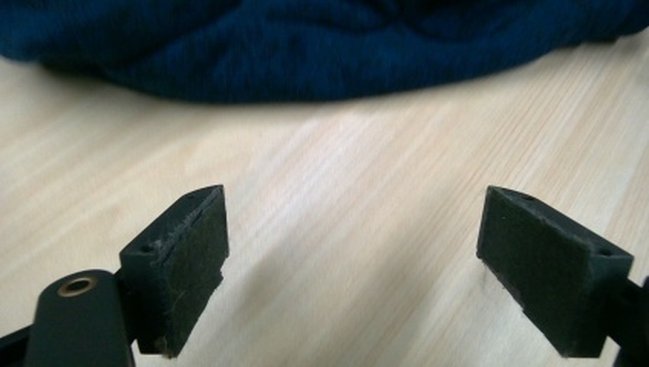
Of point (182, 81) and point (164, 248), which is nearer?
point (164, 248)

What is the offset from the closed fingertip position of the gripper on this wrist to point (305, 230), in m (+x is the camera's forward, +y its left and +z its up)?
(0.015, 0.017, -0.010)

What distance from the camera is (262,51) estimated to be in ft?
0.467

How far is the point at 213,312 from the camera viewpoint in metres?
0.114

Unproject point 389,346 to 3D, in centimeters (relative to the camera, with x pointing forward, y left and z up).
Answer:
(11.1, -2.2, -5.5)

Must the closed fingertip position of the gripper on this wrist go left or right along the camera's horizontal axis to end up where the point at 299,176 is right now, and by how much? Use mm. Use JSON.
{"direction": "left", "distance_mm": 20}

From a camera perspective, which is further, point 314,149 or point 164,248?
point 314,149

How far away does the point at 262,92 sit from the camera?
5.85 inches

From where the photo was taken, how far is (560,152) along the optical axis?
0.148m

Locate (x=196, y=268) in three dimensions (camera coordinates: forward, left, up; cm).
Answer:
(7.7, 3.0, -2.0)

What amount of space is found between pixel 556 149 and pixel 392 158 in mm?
75

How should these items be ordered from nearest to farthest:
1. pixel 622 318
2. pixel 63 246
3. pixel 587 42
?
pixel 622 318 → pixel 63 246 → pixel 587 42

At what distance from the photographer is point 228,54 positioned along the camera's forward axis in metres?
0.140

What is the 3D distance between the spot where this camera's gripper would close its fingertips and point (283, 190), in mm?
35

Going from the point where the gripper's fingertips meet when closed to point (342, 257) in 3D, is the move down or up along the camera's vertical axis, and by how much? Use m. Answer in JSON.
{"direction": "down", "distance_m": 0.020}

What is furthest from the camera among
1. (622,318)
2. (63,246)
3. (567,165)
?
(567,165)

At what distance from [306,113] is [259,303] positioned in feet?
0.277

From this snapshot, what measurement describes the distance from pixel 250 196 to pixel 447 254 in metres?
0.080

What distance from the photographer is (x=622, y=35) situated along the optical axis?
176 millimetres

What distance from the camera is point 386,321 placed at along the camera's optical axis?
11.4cm

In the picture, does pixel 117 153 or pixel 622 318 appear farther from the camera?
pixel 117 153

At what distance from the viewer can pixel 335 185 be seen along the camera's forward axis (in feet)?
0.451

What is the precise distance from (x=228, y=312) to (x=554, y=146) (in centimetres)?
15.5

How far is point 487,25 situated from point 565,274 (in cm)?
14.0

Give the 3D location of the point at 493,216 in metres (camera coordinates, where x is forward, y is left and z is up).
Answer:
(0.091, -0.046, -0.009)

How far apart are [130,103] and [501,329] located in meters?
0.179

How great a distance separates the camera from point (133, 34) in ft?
0.420
